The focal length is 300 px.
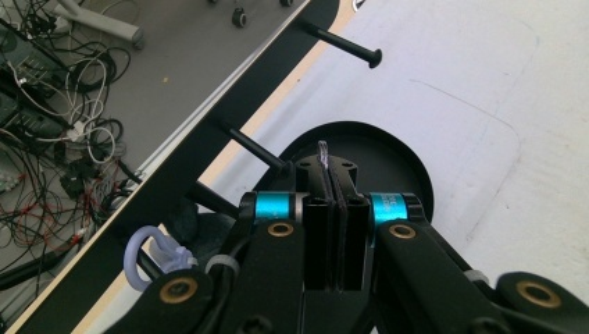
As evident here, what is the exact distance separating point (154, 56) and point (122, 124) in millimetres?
347

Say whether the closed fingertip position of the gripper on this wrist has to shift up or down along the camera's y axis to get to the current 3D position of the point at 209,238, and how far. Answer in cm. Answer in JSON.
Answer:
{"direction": "down", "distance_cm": 3.6}

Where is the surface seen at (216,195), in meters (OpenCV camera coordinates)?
(-0.051, 0.019, 0.196)

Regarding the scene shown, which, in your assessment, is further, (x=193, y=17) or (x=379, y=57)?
(x=193, y=17)

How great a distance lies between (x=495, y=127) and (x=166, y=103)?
3.979 ft

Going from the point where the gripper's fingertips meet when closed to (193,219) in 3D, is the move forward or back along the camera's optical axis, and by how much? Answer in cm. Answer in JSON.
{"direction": "forward", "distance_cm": 6.6}

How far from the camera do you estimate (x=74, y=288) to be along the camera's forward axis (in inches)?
4.80

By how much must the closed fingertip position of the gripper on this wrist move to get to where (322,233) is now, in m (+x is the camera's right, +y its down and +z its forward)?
(-0.002, 0.011, -0.029)

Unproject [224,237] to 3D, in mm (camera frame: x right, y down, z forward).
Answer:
(-43, 43, 185)

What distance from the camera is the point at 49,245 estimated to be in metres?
1.095

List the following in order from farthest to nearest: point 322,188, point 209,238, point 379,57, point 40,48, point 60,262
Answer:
point 40,48
point 60,262
point 209,238
point 379,57
point 322,188

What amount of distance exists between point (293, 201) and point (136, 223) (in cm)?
8.1

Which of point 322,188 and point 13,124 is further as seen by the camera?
point 13,124

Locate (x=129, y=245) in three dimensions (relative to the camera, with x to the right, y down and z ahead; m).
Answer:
(-0.068, 0.032, 0.123)

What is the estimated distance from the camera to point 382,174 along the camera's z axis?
1.010 ft

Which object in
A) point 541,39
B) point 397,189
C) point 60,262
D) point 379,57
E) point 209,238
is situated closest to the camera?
point 379,57

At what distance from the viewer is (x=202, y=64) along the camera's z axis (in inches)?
50.56

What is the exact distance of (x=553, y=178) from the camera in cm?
28.4

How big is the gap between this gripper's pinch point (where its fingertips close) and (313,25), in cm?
8.7

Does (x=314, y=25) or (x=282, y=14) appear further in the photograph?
(x=282, y=14)

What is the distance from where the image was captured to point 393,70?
0.351m

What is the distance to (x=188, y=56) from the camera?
1.311 m

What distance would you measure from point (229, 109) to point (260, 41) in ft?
4.105

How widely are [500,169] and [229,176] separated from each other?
10.93 inches

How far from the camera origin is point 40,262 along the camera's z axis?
3.499ft

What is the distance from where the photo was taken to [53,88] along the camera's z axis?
1.283 m

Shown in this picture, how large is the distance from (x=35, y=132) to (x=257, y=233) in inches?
57.60
